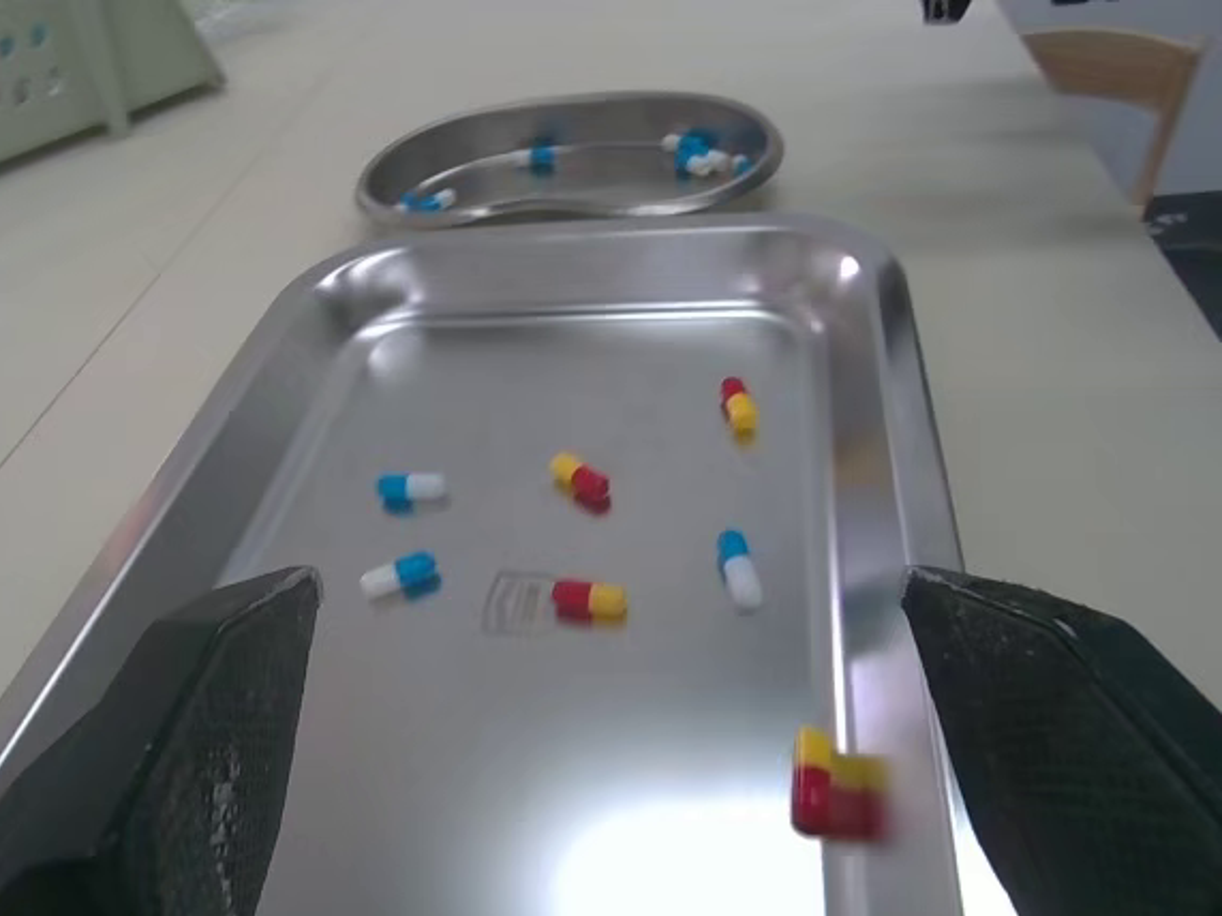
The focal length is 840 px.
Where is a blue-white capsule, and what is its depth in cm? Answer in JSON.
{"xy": [735, 557], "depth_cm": 22.0}
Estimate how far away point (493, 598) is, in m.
0.23
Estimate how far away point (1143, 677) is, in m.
0.07
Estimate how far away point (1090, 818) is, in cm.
6.8
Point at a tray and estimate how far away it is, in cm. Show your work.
Pixel: (611, 170)
Edges: (367, 169), (781, 146)
Apparent size = sqrt((781 - 367)^2 + (169 - 146)^2) = 415 px
True size ≈ 18.5 cm
Distance from the camera = focal length * true size / apparent size = 840 * 18.5 / 415 = 37.4 cm
